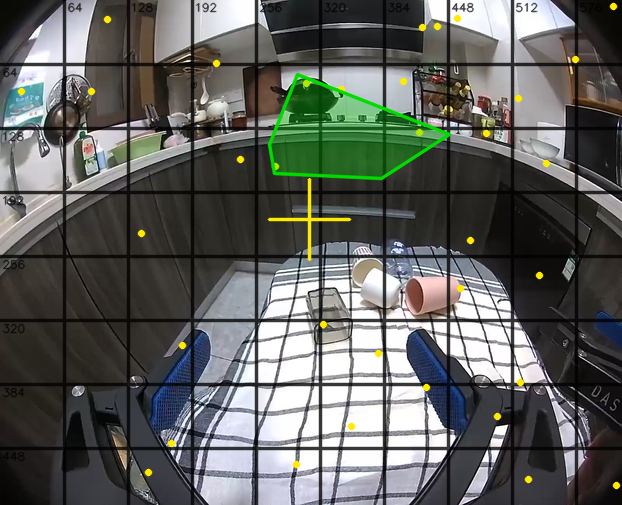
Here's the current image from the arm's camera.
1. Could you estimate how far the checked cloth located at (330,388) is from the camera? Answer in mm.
317 mm
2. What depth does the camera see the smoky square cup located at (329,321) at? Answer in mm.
370 mm
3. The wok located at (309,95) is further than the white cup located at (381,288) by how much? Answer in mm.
504 mm
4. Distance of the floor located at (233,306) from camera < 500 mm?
No
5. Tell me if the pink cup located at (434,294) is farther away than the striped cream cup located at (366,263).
No
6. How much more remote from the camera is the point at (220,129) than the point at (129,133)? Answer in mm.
367 mm
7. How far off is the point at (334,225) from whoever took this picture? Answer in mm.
1116 mm
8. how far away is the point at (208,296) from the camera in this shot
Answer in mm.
1119 mm
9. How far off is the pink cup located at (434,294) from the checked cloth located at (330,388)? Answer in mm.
249 mm
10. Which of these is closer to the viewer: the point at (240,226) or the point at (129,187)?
The point at (129,187)
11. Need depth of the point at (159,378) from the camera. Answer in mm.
67 mm
